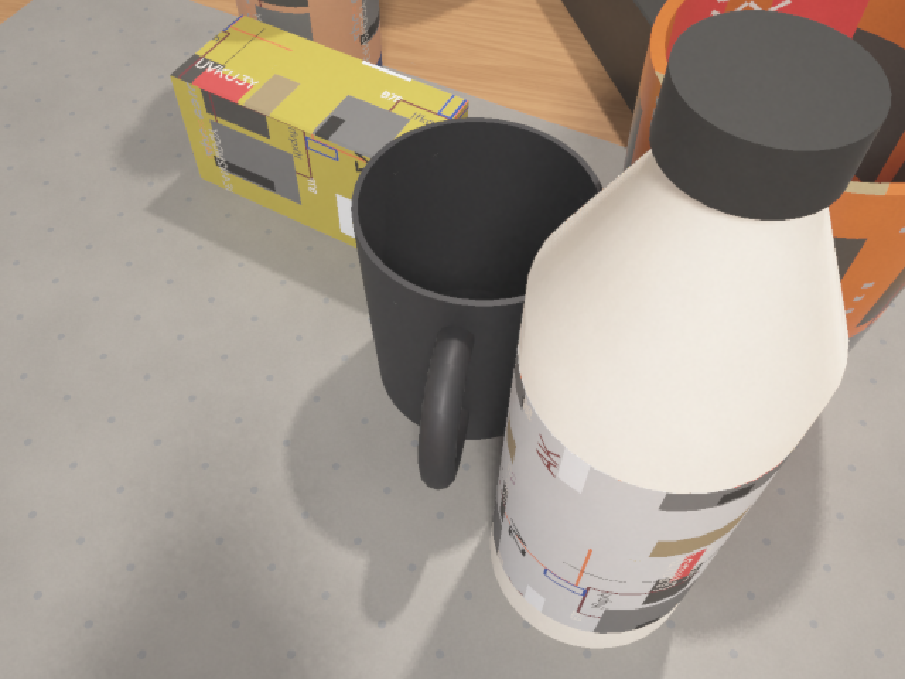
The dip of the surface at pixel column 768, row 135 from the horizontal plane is 0°.
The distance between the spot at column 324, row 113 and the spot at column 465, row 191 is 0.06 metres.
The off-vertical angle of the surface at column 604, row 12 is 0°.
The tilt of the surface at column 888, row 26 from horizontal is 89°.
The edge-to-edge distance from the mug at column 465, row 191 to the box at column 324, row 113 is 0.01 metres.
